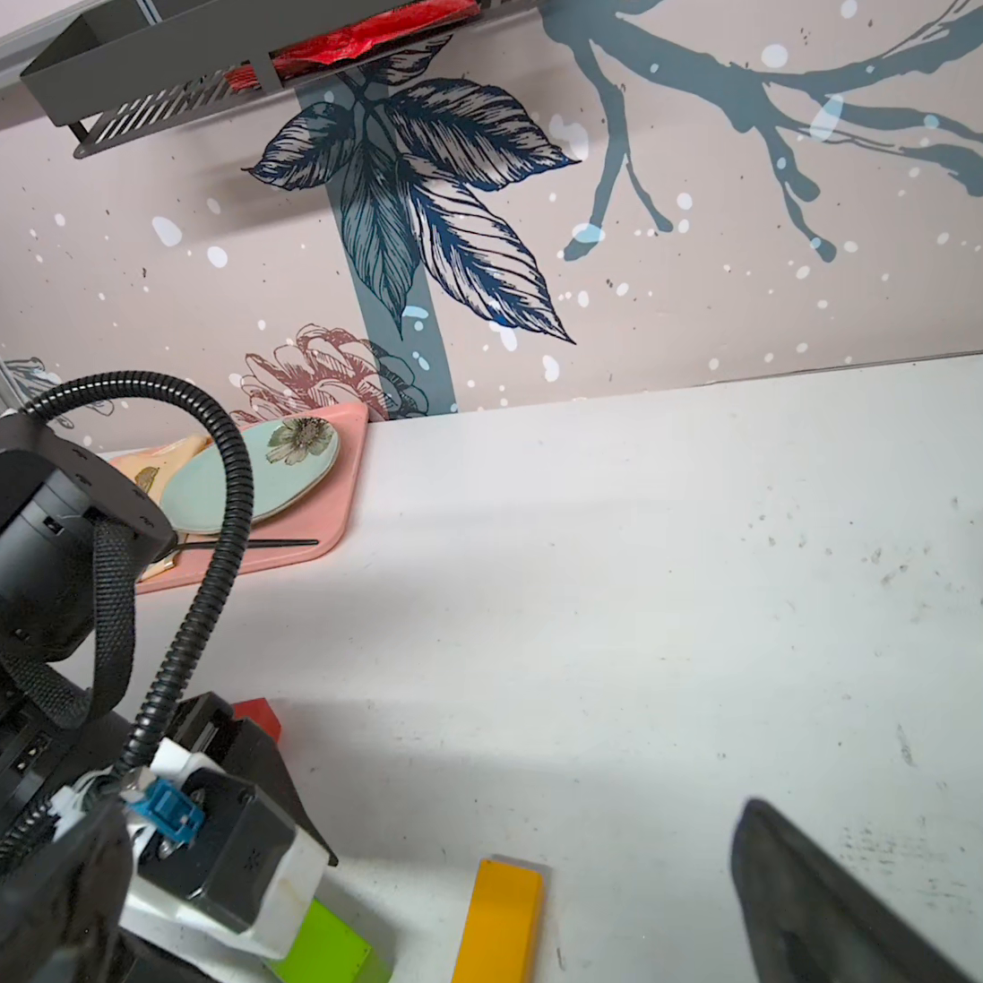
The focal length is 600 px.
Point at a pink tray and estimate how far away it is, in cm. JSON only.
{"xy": [320, 513], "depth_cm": 57.9}
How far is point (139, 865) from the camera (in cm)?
18.3
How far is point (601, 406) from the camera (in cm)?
61.5
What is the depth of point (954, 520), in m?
0.393
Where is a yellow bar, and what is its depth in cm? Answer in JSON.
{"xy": [499, 943], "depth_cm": 26.0}
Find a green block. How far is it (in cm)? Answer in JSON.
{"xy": [331, 969], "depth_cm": 25.5}
